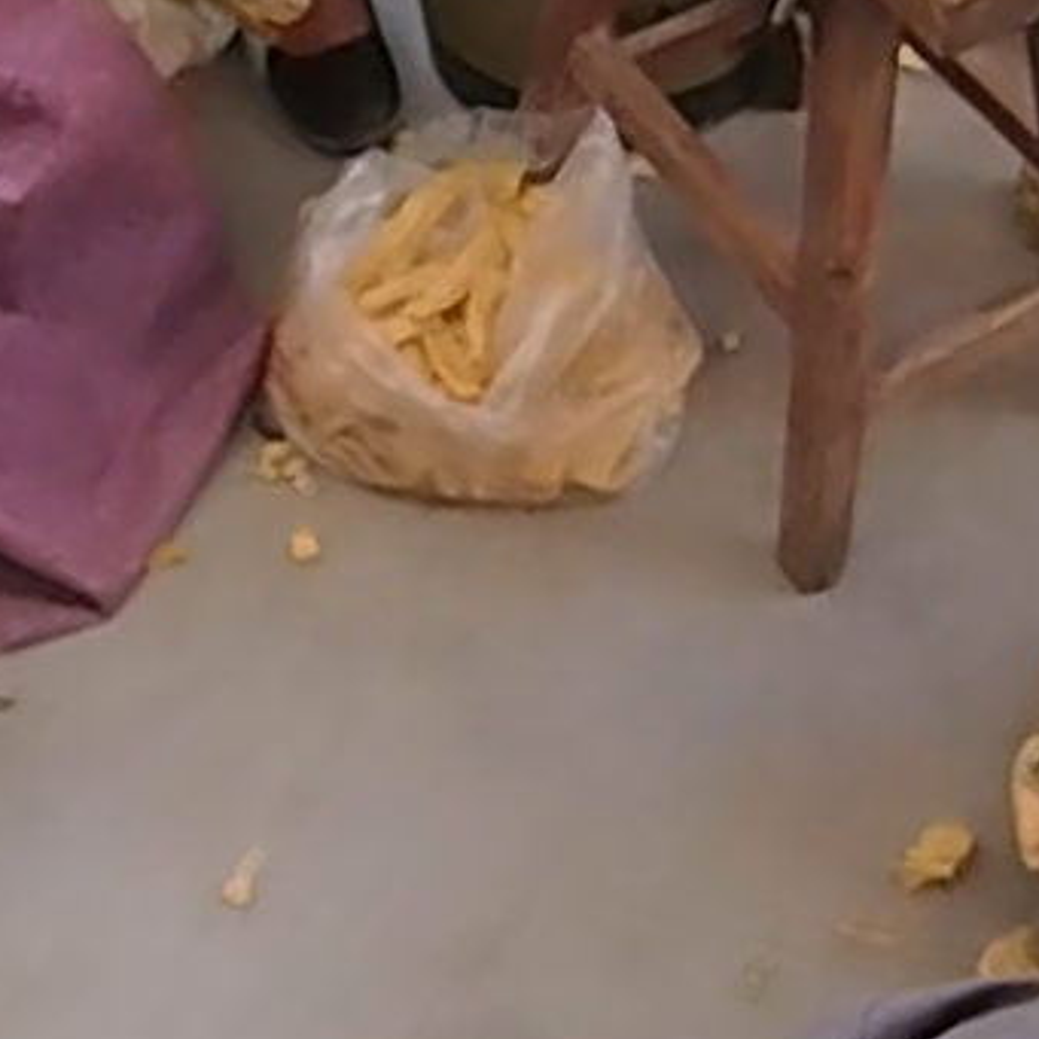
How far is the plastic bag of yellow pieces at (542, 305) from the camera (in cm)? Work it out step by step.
Endpoints: (270, 340), (700, 340)
Real size ≈ 26.6 cm
Apparent size = 700 − 270 = 430 px
Focal length ≈ 1860 px
Distance from the camera = focal length × real size / apparent size = 1860 × 26.6 / 430 = 115.1 cm
